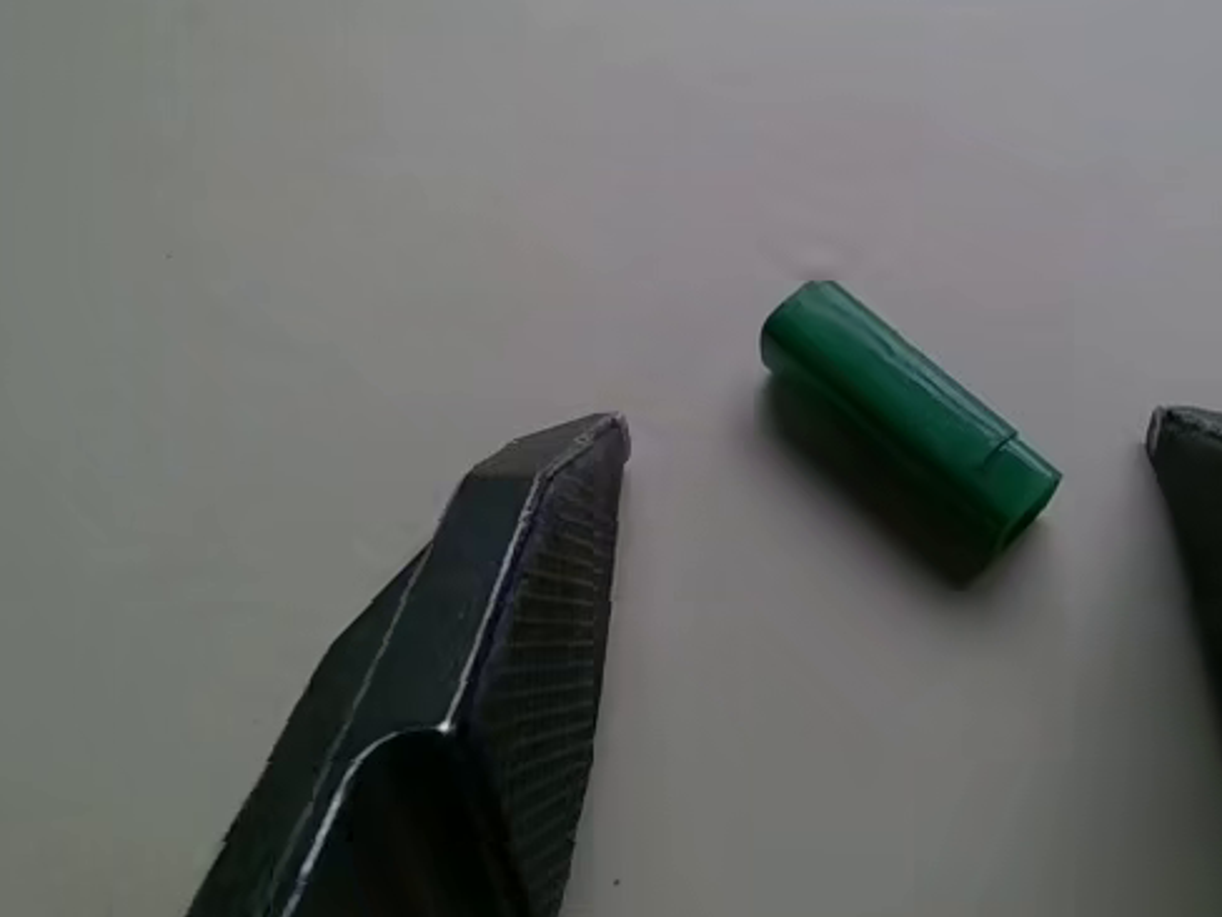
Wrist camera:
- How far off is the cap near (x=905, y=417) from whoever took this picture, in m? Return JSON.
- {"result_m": 0.093}
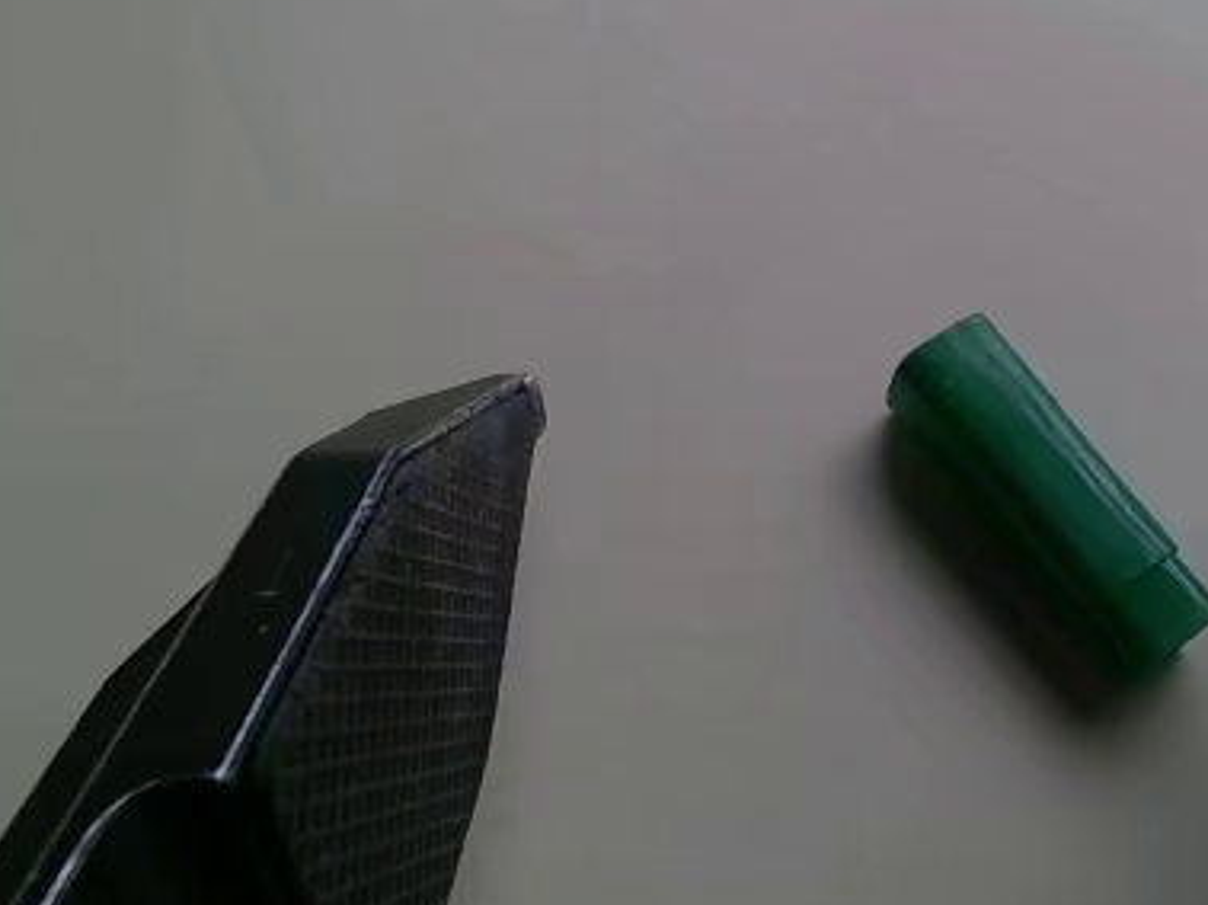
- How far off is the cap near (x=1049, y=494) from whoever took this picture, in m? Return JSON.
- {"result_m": 0.103}
